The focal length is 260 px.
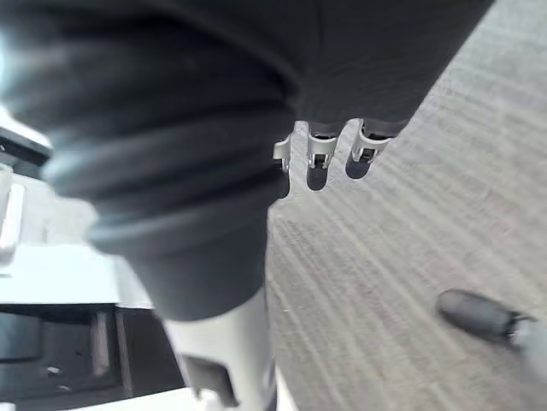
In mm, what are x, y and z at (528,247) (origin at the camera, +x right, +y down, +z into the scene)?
(457, 56, 443)

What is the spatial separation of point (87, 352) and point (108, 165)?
0.41 metres

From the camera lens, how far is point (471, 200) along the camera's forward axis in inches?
19.98

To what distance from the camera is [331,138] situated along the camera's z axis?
132 millimetres

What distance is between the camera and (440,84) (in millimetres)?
597

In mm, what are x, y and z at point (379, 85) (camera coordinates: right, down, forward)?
(32, -36, 72)

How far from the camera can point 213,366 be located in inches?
3.06

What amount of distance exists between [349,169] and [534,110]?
581mm

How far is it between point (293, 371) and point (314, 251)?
0.29 m

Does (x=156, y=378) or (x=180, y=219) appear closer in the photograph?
(x=180, y=219)

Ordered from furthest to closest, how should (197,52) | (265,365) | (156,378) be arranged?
(156,378) > (265,365) > (197,52)

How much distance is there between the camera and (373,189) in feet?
2.03

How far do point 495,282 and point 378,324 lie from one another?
0.22 m

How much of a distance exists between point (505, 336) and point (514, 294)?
0.240ft

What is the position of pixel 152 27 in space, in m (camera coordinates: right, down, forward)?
(-0.017, -0.029, 0.039)

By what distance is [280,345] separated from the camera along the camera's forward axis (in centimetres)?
64.5

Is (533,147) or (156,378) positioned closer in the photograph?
(156,378)

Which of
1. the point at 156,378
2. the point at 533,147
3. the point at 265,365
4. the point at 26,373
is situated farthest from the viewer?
the point at 533,147

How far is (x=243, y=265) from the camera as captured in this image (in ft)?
0.22

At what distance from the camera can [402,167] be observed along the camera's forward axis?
1.958 ft

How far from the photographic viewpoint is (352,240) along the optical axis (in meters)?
0.61

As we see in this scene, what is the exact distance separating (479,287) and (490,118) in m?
0.34
